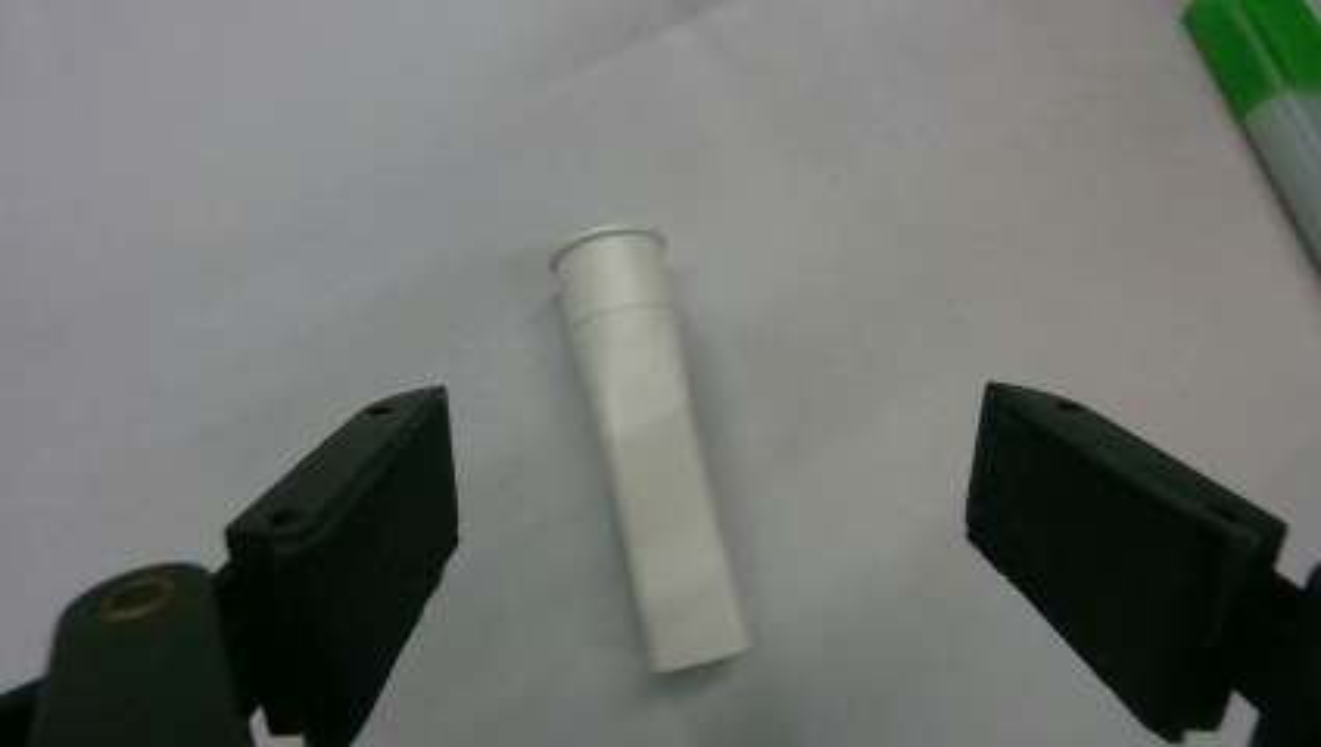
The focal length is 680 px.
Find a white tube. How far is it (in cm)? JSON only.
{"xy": [609, 269], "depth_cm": 14.3}
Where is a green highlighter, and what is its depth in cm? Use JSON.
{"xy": [1260, 35], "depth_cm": 18.7}
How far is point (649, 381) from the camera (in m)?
0.140
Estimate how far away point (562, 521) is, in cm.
15.2
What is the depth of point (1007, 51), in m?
0.197
